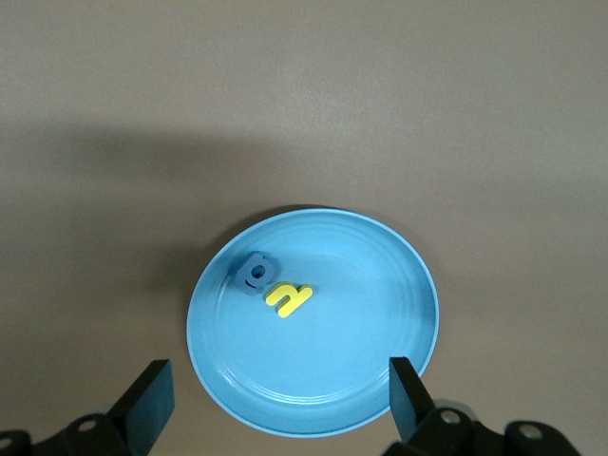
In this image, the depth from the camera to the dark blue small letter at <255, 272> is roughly 0.285 m.
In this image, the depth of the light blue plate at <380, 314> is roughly 0.309 m.
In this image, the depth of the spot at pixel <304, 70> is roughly 0.262 m.
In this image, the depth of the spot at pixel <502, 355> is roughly 0.337 m.
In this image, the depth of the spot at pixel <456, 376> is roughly 0.338 m.
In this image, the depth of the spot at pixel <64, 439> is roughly 0.098 m.
